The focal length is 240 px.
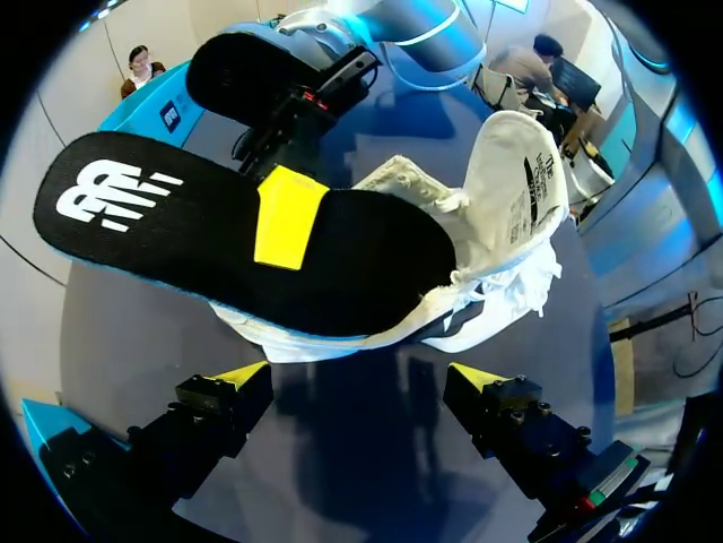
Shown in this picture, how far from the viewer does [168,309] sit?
201mm

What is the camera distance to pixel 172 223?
0.063 m

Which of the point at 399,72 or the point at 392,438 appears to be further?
the point at 399,72

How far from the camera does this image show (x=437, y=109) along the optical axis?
0.350 meters

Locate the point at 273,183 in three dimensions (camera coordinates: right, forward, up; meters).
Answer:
(-0.035, 0.087, 0.038)

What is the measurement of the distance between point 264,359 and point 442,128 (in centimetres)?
40.6

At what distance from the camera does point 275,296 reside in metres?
0.092

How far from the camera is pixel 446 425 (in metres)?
0.170

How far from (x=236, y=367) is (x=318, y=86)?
22.5 cm

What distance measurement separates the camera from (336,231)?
10.8 cm

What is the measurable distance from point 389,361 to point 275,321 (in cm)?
12.8

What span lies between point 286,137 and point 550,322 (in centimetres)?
30.0

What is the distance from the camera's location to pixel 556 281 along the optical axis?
0.223 meters

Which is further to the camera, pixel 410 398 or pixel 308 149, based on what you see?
pixel 410 398

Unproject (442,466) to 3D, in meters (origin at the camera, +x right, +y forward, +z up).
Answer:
(0.074, 0.155, -0.169)

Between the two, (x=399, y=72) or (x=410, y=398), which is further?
(x=399, y=72)

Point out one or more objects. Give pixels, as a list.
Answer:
- shoe [514,204]

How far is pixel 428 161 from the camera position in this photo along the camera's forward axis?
0.934ft
